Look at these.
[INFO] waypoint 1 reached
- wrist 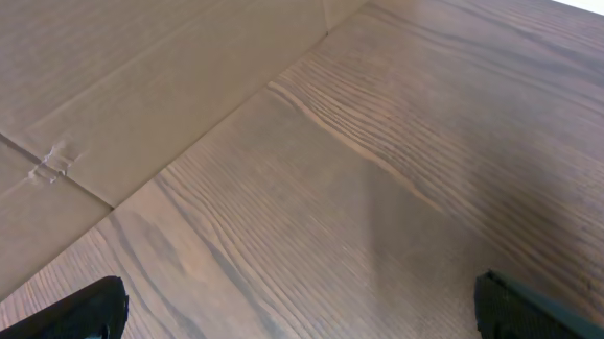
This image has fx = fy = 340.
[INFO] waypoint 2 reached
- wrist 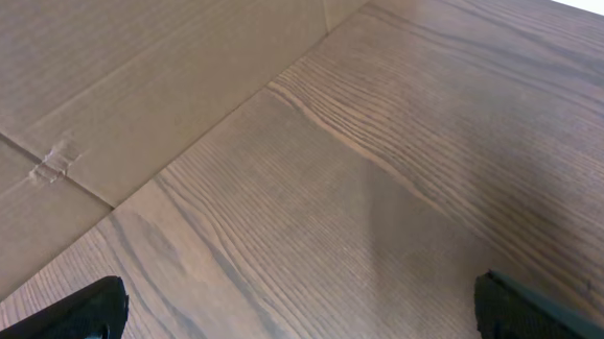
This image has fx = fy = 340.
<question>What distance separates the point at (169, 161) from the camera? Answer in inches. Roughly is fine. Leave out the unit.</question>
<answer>17</answer>
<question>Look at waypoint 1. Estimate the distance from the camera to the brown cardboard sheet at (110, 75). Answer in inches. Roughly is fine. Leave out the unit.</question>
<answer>13</answer>
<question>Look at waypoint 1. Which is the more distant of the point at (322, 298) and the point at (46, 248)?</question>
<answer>point at (46, 248)</answer>
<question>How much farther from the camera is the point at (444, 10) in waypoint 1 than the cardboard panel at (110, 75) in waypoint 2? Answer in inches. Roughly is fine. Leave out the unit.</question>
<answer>6</answer>
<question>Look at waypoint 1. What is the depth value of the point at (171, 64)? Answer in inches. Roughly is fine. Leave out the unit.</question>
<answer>15</answer>
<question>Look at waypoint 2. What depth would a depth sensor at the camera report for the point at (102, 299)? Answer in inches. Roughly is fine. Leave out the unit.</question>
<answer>3</answer>
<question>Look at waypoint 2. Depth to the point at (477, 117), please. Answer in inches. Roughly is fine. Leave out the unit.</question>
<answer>15</answer>
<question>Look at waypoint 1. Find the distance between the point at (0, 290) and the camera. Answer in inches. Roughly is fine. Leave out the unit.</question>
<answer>15</answer>
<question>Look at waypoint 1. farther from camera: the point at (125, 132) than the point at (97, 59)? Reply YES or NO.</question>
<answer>YES</answer>
